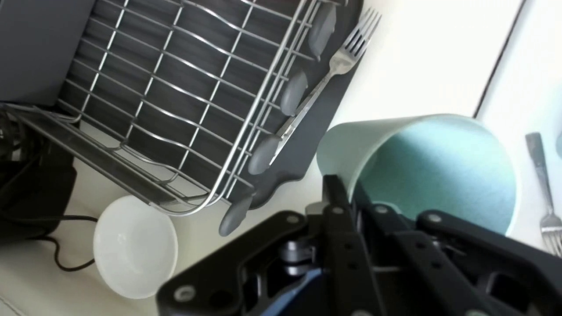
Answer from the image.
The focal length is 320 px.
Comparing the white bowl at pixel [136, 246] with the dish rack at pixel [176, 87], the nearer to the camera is the dish rack.
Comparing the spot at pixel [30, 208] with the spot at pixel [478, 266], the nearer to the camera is the spot at pixel [478, 266].
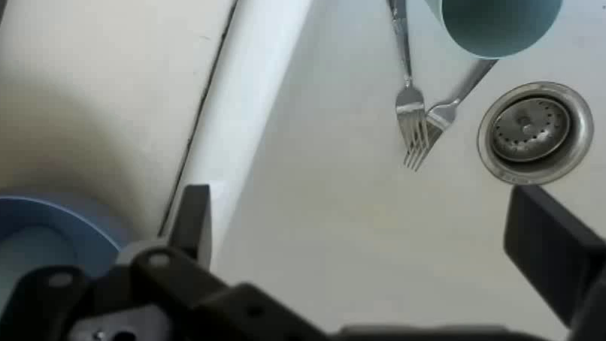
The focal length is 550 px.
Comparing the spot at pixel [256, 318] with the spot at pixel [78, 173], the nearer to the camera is the spot at pixel [256, 318].
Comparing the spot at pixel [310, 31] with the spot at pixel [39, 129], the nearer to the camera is the spot at pixel [39, 129].
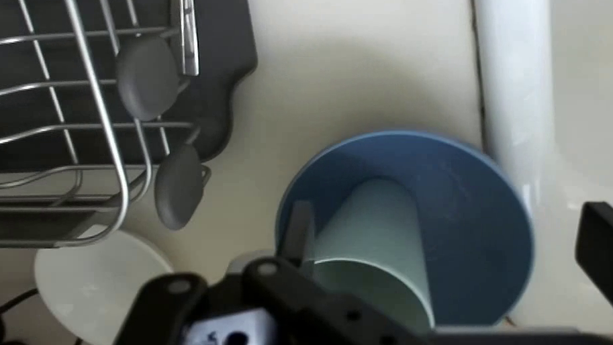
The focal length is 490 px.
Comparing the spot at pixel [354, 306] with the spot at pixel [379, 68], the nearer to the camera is the spot at pixel [354, 306].
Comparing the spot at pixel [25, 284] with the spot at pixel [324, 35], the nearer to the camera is the spot at pixel [324, 35].
